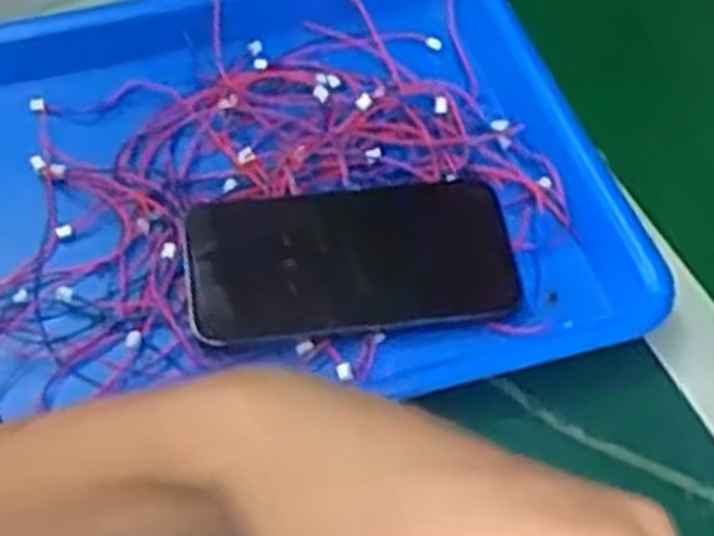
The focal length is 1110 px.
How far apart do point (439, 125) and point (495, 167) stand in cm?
3.6

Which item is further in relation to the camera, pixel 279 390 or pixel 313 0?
pixel 313 0

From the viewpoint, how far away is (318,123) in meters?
0.547

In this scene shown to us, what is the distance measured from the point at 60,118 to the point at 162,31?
72 mm

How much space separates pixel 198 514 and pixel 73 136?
1.007 feet

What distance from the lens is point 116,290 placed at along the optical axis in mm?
496

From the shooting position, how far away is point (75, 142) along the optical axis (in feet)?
1.752

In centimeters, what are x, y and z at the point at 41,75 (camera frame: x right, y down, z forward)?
(-16.2, -9.9, 55.8)

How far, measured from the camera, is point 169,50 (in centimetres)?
57.7

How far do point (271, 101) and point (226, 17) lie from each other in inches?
2.27

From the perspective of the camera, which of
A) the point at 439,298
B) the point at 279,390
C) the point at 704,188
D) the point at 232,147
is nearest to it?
the point at 279,390

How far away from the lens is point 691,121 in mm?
970

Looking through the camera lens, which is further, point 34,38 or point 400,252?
point 34,38

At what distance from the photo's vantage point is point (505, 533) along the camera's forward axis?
21.8cm

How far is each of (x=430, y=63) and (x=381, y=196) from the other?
106mm

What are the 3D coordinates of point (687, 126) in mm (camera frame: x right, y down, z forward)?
(283, -122, 972)

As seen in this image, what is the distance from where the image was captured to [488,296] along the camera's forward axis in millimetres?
489

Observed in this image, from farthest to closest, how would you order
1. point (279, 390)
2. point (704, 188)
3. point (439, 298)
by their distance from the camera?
point (704, 188) → point (439, 298) → point (279, 390)

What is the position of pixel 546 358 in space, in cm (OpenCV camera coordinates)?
(7.8, 3.7, 47.0)

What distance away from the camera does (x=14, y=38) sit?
0.544 m

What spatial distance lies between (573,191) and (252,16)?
0.189 m

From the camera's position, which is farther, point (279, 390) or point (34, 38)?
point (34, 38)

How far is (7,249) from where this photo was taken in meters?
0.500
